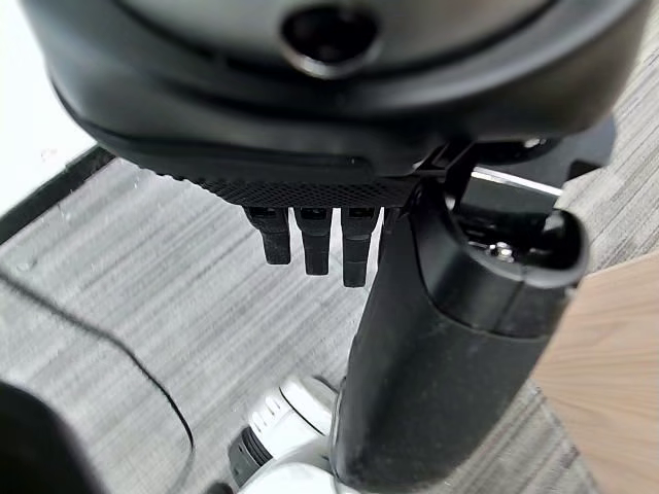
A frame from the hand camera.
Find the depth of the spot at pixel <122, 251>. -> Looking through the camera, the spot at pixel <122, 251> is about 0.529 metres away.
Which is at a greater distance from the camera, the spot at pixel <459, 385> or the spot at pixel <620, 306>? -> In this photo, of the spot at pixel <459, 385> and the spot at pixel <620, 306>, the more distant one is the spot at pixel <620, 306>.
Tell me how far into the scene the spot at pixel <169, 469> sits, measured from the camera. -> As far as I can tell, the spot at pixel <169, 469> is 0.465 metres from the camera.
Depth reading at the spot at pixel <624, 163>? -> The distance between the lens and the spot at pixel <624, 163> is 0.574 metres.
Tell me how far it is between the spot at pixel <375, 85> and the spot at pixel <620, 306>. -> A straight line from the spot at pixel <375, 85> to the spot at pixel <620, 306> would be 0.339 metres long.
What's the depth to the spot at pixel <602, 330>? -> The estimated depth of the spot at pixel <602, 330> from the camera is 0.303 metres.
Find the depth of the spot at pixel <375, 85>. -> The depth at the spot at pixel <375, 85> is 0.045 metres.
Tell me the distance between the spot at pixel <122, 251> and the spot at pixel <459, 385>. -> The distance of the spot at pixel <122, 251> from the spot at pixel <459, 385> is about 0.613 metres.
